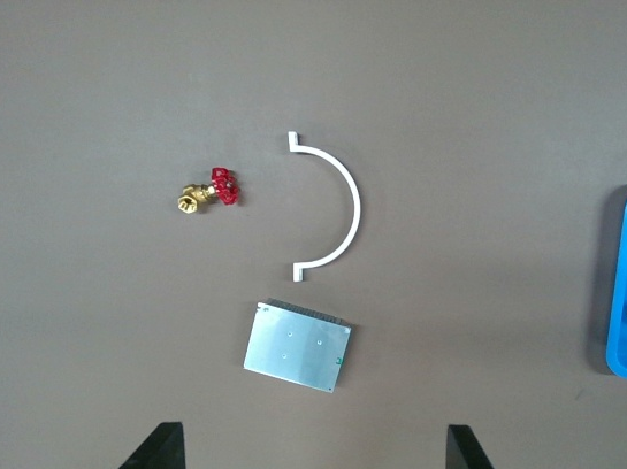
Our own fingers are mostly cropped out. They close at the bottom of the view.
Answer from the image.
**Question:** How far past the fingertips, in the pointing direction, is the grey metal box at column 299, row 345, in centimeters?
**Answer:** 44.1

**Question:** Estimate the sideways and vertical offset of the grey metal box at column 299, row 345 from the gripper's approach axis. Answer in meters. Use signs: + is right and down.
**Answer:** [-0.050, 0.065]

